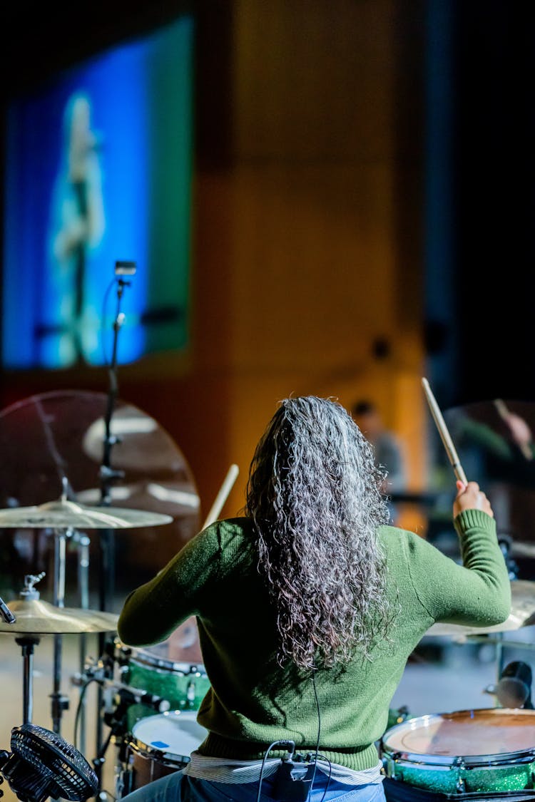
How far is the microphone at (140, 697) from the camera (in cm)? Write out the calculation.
Edges: (116, 694), (169, 708)
Actual size across the view ≈ 12.1 cm
Size in pixels = sqrt((169 - 116)^2 + (708 - 694)^2) = 55 px
Focal length ≈ 2930 px
Distance = focal length * actual size / size in pixels = 2930 * 12.1 / 55 = 644.6 cm
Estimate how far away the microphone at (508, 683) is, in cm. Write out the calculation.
Edges: (512, 661), (512, 709)
Actual size across the view ≈ 10.7 cm
Size in pixels = 709 - 661 = 48 px
Distance = focal length * actual size / size in pixels = 2930 * 10.7 / 48 = 653.1 cm
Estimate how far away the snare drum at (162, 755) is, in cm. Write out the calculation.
Edges: (131, 766), (206, 733)
Actual size across the view ≈ 17.4 cm
Size in pixels = sqrt((206 - 131)^2 + (766 - 733)^2) = 82 px
Distance = focal length * actual size / size in pixels = 2930 * 17.4 / 82 = 621.7 cm
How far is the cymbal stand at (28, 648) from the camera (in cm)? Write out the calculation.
Edges: (33, 575), (23, 723)
Actual size across the view ≈ 32.0 cm
Size in pixels = sqrt((33 - 23)^2 + (723 - 575)^2) = 148 px
Distance = focal length * actual size / size in pixels = 2930 * 32.0 / 148 = 633.5 cm
